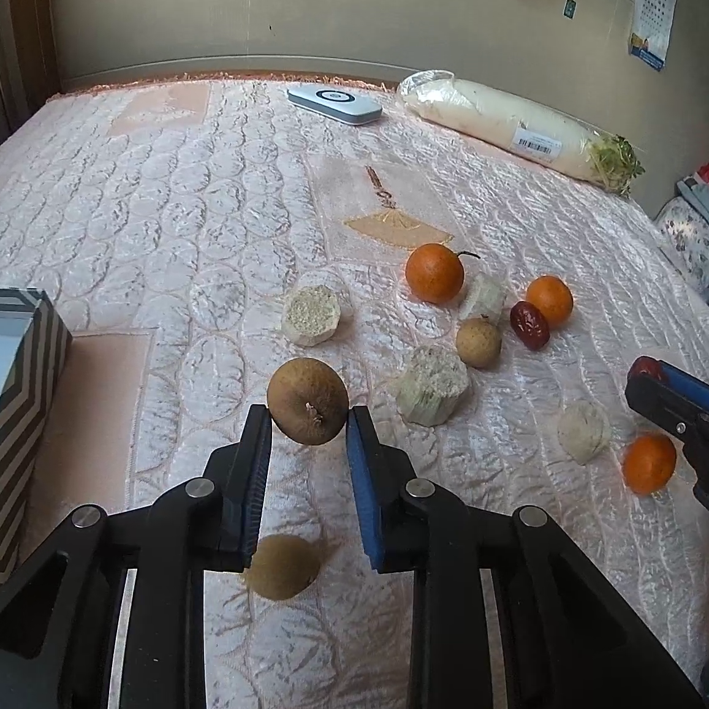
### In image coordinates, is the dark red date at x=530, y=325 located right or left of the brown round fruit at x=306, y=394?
Right

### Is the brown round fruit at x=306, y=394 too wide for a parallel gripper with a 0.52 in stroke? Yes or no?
Yes

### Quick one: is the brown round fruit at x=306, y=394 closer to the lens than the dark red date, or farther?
Closer

